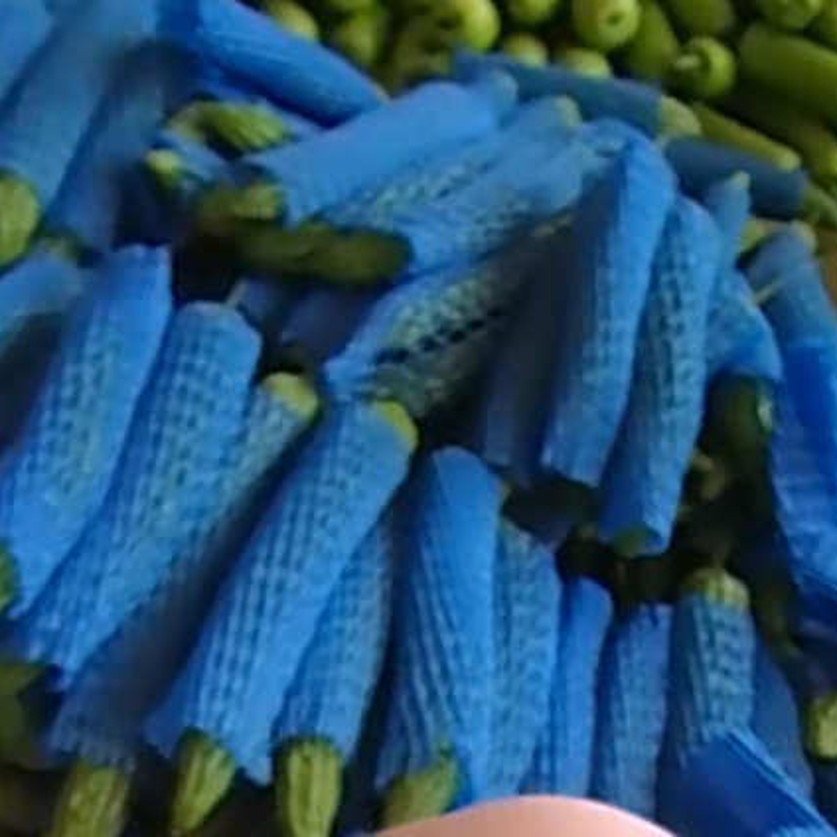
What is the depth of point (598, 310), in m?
0.78
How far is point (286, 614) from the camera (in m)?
0.66
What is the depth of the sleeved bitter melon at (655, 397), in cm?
81.6
